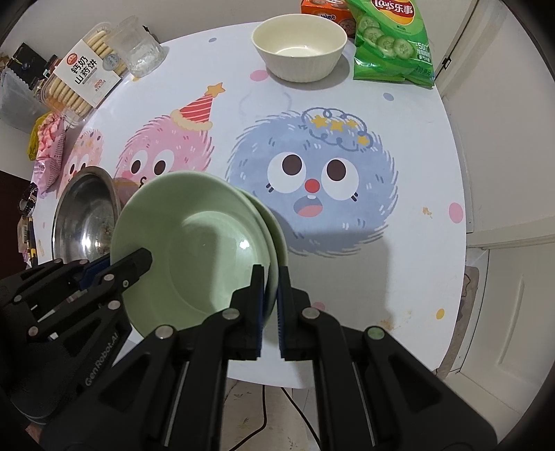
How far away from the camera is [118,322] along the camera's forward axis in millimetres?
76

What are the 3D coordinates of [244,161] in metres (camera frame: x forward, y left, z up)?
(0.223, 0.026, 0.061)

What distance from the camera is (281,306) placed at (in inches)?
3.37

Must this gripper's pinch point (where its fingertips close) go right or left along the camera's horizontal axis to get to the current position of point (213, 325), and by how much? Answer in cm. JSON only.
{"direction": "left", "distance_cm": 2.2}

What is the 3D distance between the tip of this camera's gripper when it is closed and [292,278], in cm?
7.5

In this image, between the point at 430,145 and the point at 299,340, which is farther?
the point at 430,145

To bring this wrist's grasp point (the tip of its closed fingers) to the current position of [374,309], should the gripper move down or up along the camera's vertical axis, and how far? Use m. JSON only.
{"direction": "down", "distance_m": 0.056}

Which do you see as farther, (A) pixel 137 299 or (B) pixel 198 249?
(B) pixel 198 249

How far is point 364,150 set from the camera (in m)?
0.21

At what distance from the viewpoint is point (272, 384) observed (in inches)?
7.15

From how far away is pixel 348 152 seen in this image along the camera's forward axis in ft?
0.68

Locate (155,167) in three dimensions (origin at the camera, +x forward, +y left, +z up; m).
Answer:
(0.241, 0.144, 0.064)

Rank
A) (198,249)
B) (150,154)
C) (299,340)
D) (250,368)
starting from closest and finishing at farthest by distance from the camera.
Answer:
(299,340), (198,249), (250,368), (150,154)

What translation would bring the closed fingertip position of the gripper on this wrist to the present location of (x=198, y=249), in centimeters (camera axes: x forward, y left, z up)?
(3.7, 5.8, 1.1)

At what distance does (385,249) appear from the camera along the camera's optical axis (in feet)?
0.62

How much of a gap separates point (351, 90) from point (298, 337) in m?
0.27

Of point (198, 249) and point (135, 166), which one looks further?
point (135, 166)

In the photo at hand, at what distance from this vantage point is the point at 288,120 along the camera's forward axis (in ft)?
0.73

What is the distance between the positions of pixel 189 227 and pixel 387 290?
197 millimetres

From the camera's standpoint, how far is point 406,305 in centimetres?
17.5

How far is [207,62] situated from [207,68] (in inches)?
0.59

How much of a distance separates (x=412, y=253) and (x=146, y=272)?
0.25 metres

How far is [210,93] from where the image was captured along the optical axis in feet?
0.81

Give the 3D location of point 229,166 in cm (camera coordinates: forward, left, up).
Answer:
(22.5, 4.2, 5.6)

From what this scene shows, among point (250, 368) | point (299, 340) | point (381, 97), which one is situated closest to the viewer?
point (299, 340)

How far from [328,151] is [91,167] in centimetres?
28.8

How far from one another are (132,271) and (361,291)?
0.20m
